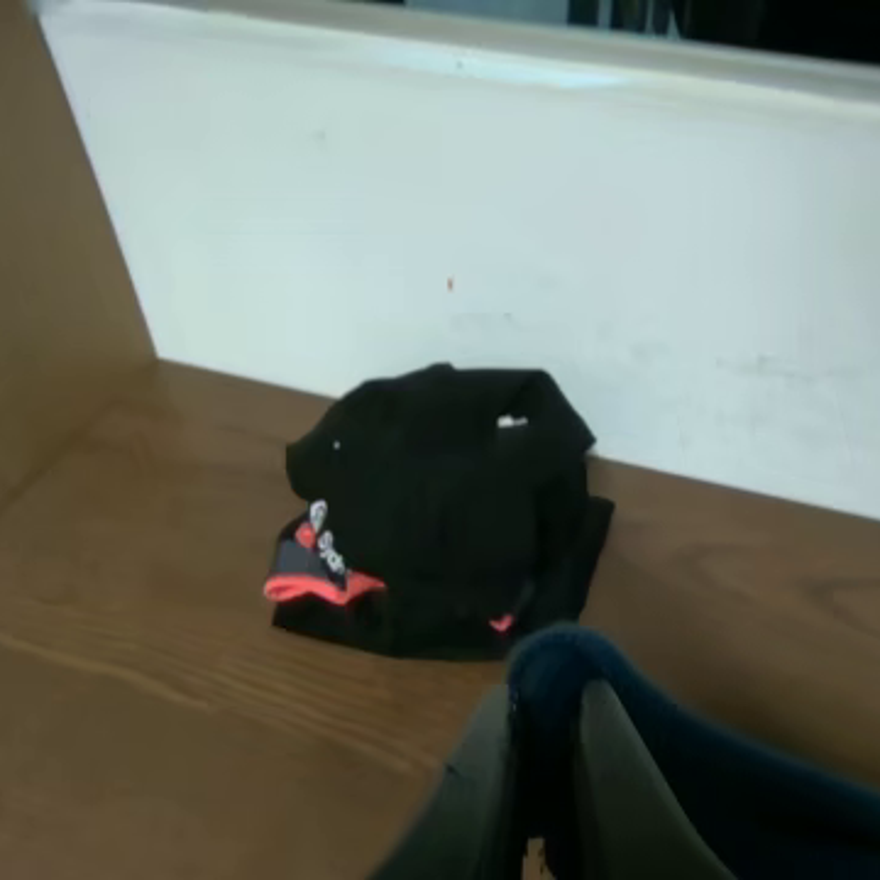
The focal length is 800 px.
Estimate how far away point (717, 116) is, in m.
0.555
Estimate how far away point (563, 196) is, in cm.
62.6
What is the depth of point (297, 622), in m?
0.626
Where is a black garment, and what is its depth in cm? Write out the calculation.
Location: (441, 455)
Edge pixels: (436, 655), (457, 370)
Apparent span = √((457 - 436)² + (655 - 370)²) = 286 px
True span ≈ 23.0 cm
Depth = focal length · true span / apparent span = 800 · 23.0 / 286 = 64.3 cm
